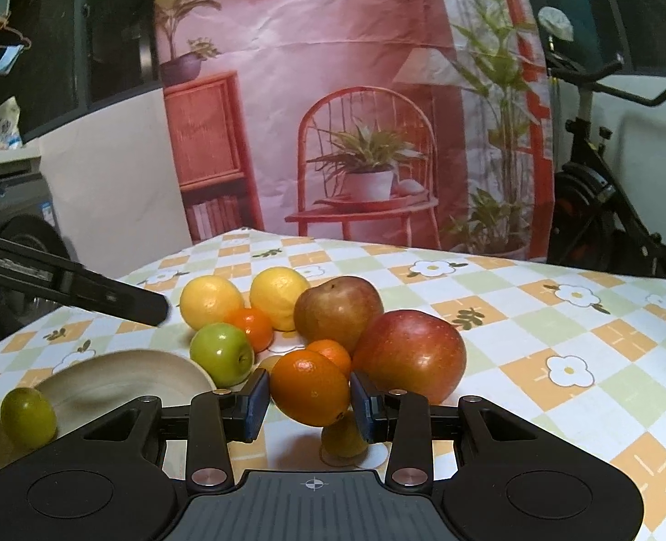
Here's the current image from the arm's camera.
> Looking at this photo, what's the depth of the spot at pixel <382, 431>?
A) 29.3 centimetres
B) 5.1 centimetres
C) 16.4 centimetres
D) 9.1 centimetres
D)
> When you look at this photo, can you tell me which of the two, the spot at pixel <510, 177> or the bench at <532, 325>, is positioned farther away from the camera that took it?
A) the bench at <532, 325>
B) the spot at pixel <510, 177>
B)
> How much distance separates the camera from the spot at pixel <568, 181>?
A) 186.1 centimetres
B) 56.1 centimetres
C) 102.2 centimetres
C)
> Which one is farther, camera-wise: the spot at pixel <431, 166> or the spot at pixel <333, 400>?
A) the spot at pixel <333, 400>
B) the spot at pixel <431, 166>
B)
